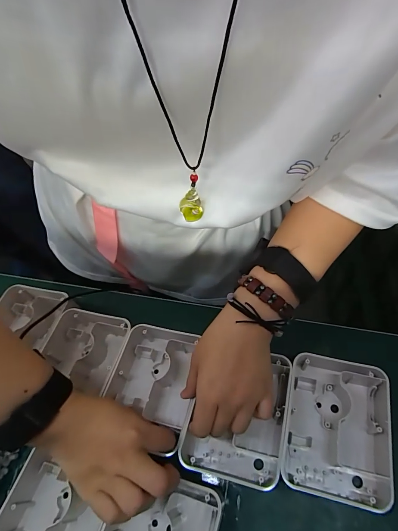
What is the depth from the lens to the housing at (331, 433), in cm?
30.9
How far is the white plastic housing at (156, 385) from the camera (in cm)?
34.8
